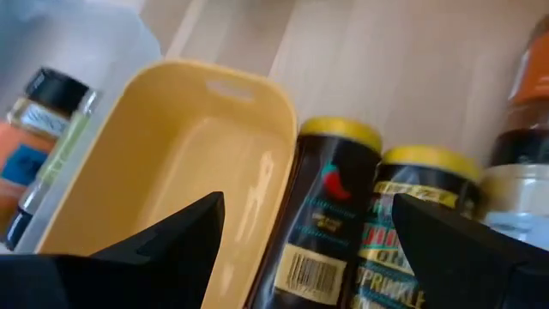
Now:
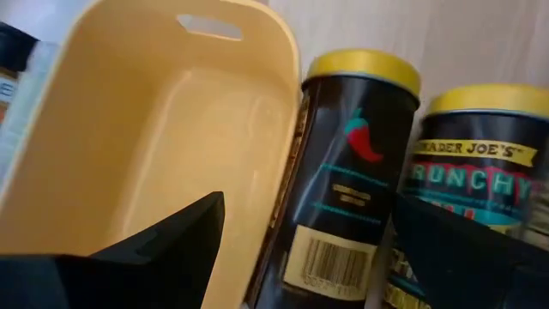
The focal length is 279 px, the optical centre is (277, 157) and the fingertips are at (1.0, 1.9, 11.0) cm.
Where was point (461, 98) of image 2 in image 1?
[404, 154]
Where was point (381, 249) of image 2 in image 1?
[350, 265]
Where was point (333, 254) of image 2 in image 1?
[311, 266]
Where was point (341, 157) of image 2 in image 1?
[320, 193]
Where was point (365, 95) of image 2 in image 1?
[338, 150]
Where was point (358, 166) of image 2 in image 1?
[332, 201]
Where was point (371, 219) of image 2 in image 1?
[341, 241]
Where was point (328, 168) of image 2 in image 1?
[310, 201]
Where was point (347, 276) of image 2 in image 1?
[321, 284]
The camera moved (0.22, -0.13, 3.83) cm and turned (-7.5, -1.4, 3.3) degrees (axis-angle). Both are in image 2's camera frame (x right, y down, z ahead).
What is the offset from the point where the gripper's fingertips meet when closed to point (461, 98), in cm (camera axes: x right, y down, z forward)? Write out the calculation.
Same point in image 1: (404, 154)
Lens distortion: small
Without the rotation = (404, 154) rotated by (7.5, 1.4, -3.3) degrees = (412, 109)
Parallax in x = 412 − 461 = -49 px
Pixels from centre = 412 − 277 = 135 px
Depth = (focal length × move right − pixels from centre × move ahead) / parallax = (279 × 0.22 − 135 × 3.83) / (-49) = (61.38 − 517.05) / (-49) = -455.67 / (-49) = 9.3 cm
Right of the camera = (x − centre x) × depth / focal length = (461 − 277) × 9.3 / 279 = 6.1 cm
Down from the camera = (y − centre y) × depth / focal length = (98 − 157) × 9.3 / 279 = -2.0 cm
From the fingertips = (right, down, depth) − fingertips = (6.1, -2.0, 9.3) − (1.0, 1.9, 11.0) = (5.1, -3.9, -1.7) cm
Between the fingers? no
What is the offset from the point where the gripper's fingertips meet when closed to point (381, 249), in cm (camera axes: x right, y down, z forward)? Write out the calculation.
Same point in image 1: (350, 265)
Lens distortion: small
Without the rotation = (350, 265) rotated by (7.5, 1.4, -3.3) degrees = (359, 221)
Parallax in y = 221 − 249 = -28 px
Pixels from centre = 221 − 157 = 64 px
Depth = (focal length × move down − pixels from centre × move ahead) / parallax = (279 × (-0.13) − 64 × 3.83) / (-28) = (-36.27 − 245.12) / (-28) = -281.39 / (-28) = 10.0 cm
Right of the camera = (x − centre x) × depth / focal length = (381 − 277) × 10.0 / 279 = 3.7 cm
Down from the camera = (y − centre y) × depth / focal length = (249 − 157) × 10.0 / 279 = 3.3 cm
From the fingertips = (right, down, depth) − fingertips = (3.7, 3.3, 10.0) − (1.0, 1.9, 11.0) = (2.7, 1.4, -1.0) cm
Between the fingers? maybe
